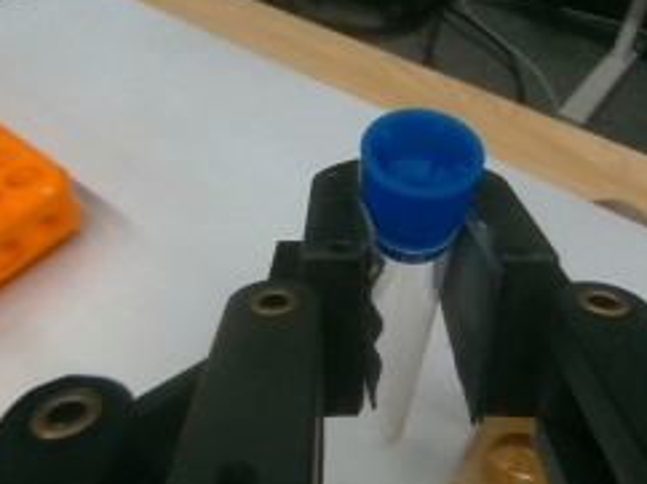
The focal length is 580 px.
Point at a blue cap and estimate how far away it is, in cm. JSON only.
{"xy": [423, 151], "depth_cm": 7.0}
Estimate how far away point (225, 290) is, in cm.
31.0
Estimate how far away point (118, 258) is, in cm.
32.4
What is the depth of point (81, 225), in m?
0.34
